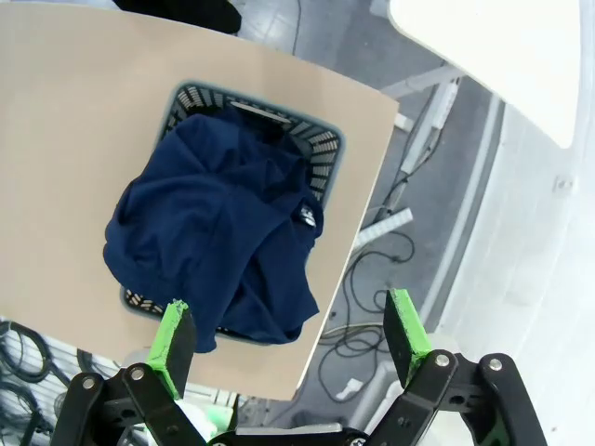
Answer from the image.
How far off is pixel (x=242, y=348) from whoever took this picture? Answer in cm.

57.8 centimetres.

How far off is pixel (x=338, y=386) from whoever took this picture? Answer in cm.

172.3 centimetres.

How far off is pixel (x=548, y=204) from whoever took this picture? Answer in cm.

116.4 centimetres.

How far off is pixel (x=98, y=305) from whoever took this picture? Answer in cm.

51.2 centimetres.

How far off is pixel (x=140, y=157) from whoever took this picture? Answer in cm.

48.2 centimetres.

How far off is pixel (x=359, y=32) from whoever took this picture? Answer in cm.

136.3 centimetres.

